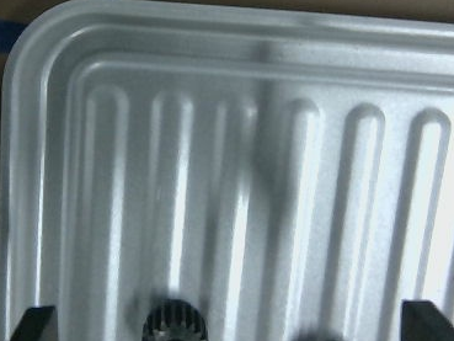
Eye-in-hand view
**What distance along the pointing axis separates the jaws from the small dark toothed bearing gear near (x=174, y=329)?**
approximately 0.7 in

